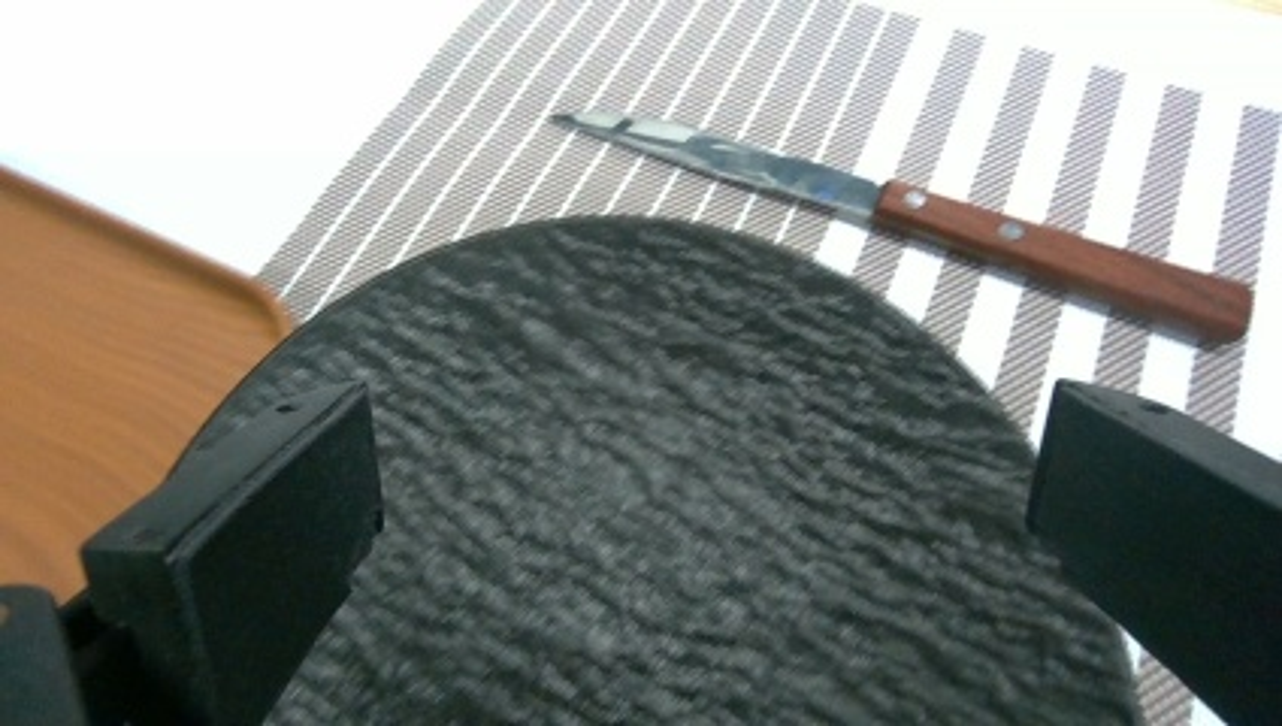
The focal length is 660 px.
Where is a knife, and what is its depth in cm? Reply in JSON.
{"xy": [1171, 294], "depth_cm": 17.0}
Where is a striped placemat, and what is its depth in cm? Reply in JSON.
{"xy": [1093, 149], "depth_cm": 20.2}
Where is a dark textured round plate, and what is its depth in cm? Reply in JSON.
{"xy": [706, 470], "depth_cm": 15.3}
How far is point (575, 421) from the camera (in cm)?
16.0
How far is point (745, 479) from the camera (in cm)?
15.2
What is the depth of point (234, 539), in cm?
6.0
